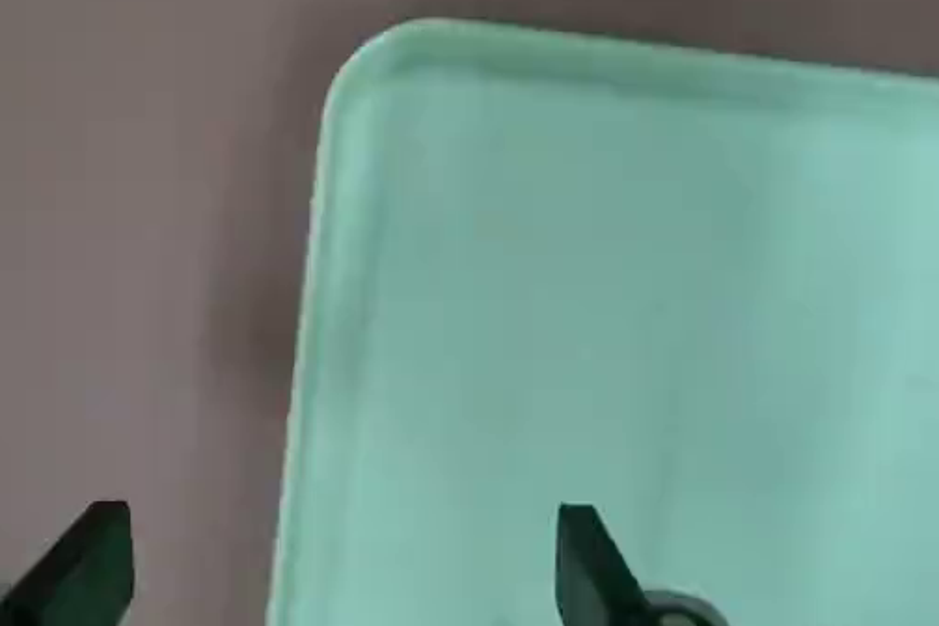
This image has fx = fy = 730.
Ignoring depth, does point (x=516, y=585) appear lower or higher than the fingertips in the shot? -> In the shot, point (x=516, y=585) appears lower than the fingertips.
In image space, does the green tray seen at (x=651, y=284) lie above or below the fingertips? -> The green tray seen at (x=651, y=284) appears above the fingertips in the picture.
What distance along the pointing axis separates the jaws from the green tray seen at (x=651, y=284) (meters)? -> 0.090 meters or so.
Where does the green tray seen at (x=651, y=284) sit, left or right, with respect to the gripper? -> Easy: right.
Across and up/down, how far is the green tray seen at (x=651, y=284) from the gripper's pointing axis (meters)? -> It's 0.094 meters right and 0.039 meters up in the gripper's frame.
